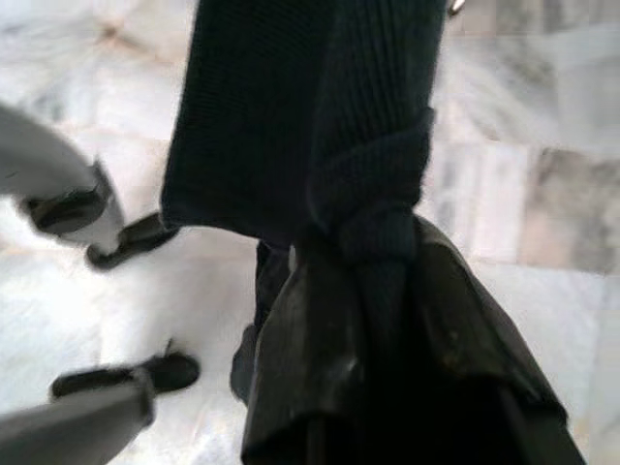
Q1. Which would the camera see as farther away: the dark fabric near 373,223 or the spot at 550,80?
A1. the spot at 550,80

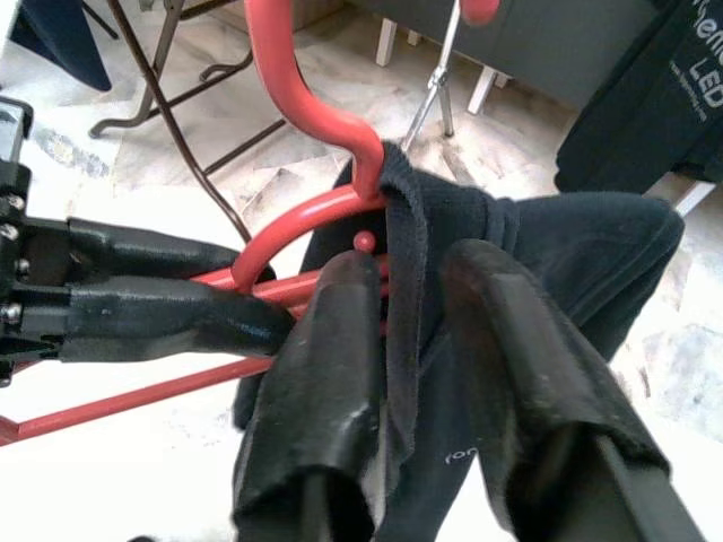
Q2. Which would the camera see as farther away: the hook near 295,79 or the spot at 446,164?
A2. the spot at 446,164

